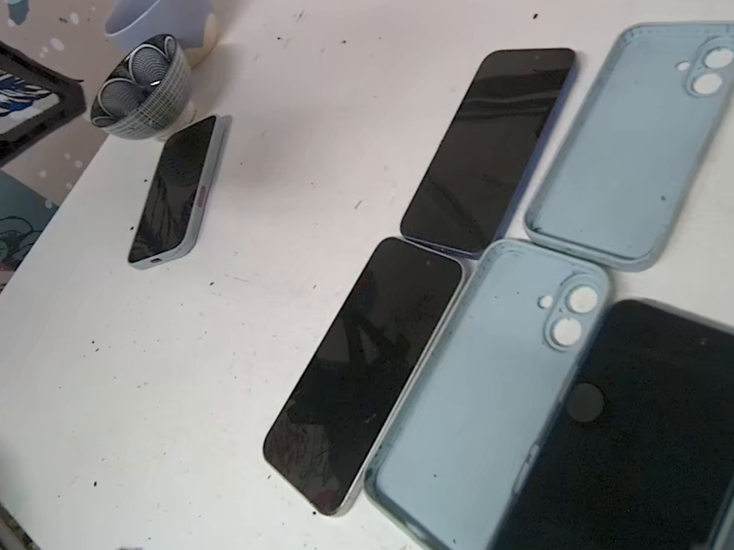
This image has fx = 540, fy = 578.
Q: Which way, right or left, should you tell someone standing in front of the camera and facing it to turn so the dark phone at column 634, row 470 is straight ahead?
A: left
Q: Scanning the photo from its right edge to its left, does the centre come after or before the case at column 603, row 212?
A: after
